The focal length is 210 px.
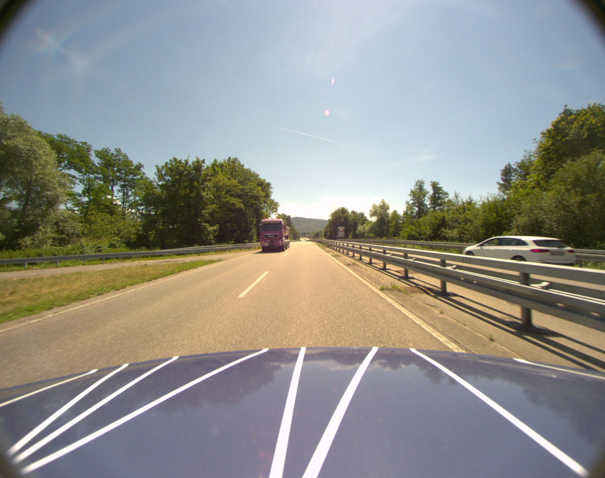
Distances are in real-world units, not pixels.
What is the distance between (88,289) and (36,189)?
29496 mm

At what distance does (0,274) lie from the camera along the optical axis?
1258cm

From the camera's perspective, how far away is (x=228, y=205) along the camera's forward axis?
95.9 feet

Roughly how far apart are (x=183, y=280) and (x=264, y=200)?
118 ft

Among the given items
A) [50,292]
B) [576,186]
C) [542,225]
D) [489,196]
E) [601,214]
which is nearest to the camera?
[50,292]

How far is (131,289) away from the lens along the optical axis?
7.34 meters

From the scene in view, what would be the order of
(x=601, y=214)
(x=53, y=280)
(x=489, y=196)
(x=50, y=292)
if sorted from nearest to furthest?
(x=50, y=292) → (x=53, y=280) → (x=601, y=214) → (x=489, y=196)

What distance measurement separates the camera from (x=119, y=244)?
1988 centimetres

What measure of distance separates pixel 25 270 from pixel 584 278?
2764 centimetres

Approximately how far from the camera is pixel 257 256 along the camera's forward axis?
1925 cm

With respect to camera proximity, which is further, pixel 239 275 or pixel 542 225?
pixel 542 225

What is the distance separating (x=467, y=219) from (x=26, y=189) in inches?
1939

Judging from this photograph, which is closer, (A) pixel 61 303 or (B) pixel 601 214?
(A) pixel 61 303

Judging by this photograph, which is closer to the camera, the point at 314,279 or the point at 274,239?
the point at 314,279

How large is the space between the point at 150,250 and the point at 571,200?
32.2 meters

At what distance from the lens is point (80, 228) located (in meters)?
27.0

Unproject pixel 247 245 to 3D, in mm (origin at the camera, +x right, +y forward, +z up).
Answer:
(-8660, 32608, -621)

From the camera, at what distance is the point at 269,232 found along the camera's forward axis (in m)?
22.5

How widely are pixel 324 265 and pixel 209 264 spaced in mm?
7349

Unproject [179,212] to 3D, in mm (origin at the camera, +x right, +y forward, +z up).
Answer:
(-13169, 22610, 3068)

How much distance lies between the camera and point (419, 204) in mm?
55724

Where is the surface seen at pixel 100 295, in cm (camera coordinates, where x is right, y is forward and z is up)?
(-624, 654, -165)

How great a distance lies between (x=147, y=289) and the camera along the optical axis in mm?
7370
